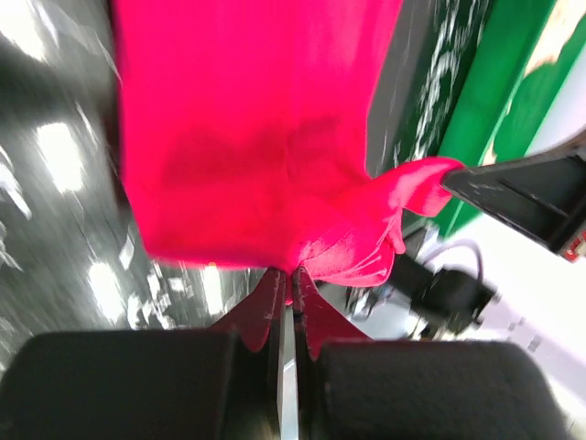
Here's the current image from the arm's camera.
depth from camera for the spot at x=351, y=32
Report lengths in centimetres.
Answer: The spot at x=351, y=32 sits about 24.8 cm away.
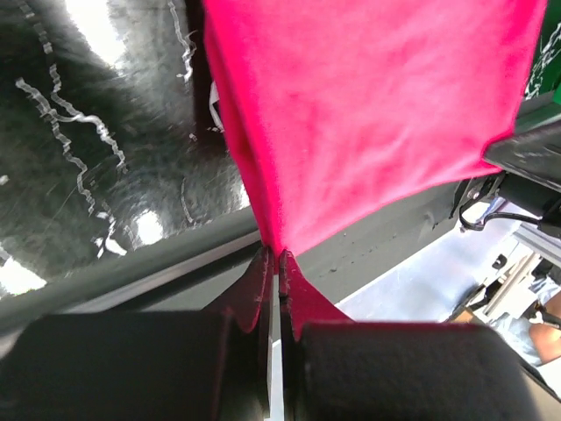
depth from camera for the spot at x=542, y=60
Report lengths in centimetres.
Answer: The spot at x=542, y=60 sits about 32.2 cm away.
